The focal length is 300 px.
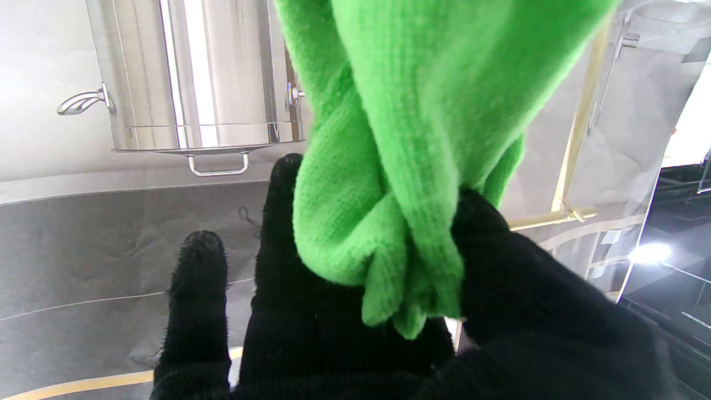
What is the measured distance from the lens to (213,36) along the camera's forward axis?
1.466ft

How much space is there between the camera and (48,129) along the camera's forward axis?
0.402 metres

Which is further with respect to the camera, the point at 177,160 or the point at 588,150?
the point at 588,150

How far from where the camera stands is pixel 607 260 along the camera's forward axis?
112.6cm

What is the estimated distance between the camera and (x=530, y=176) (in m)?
0.761

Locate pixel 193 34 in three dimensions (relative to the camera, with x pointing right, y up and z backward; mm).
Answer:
(-225, 249, -440)

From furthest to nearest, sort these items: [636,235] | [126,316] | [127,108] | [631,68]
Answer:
[636,235], [631,68], [126,316], [127,108]

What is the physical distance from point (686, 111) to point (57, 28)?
1.556m

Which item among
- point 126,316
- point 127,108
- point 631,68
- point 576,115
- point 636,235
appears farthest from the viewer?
point 636,235

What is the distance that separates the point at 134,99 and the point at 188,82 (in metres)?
0.078

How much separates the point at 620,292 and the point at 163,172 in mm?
1582

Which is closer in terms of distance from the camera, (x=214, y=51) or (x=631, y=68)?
(x=214, y=51)

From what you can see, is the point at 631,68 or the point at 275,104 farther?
the point at 631,68

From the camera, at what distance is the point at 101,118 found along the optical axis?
0.430 m

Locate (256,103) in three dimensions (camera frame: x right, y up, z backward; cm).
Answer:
(-14.4, 16.1, -48.1)

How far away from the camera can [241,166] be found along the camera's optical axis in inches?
19.47

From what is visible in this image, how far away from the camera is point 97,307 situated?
47.2 centimetres

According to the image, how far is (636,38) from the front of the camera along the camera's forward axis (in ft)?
2.542

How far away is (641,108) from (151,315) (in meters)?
1.332

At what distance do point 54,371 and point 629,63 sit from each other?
142.2 centimetres

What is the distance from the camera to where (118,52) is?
418mm

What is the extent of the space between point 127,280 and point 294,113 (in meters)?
0.378

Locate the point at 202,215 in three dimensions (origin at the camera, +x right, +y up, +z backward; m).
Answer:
(-0.235, -0.019, -0.493)
